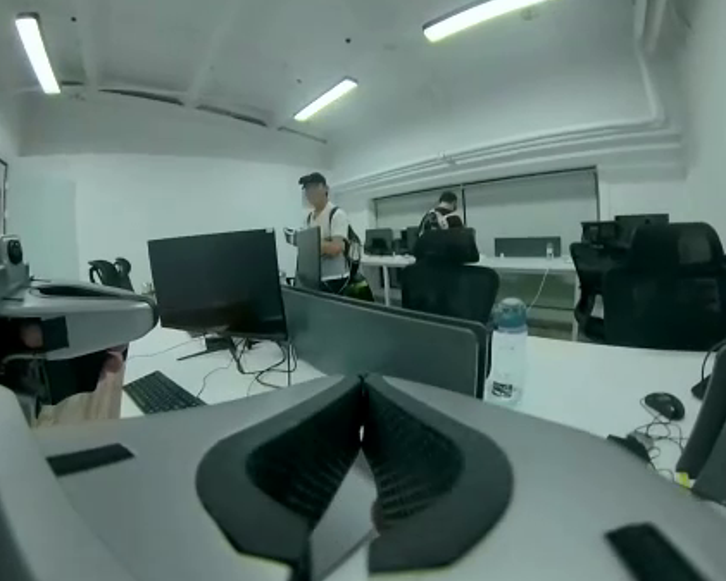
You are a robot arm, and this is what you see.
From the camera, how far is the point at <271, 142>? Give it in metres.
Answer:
Roughly 4.056 metres
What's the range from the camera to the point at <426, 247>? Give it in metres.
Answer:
Roughly 1.277 metres
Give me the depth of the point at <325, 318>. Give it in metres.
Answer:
Roughly 0.713 metres
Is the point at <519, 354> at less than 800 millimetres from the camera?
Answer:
Yes
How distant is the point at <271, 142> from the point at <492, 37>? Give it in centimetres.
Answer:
Roughly 382.5 centimetres
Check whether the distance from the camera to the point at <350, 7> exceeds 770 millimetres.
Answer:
Yes
